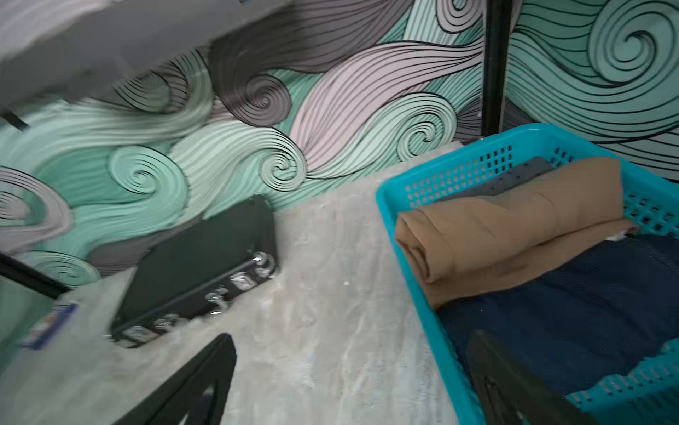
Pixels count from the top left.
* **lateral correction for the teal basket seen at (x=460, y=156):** Right
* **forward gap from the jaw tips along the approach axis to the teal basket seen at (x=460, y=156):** 30.4 centimetres
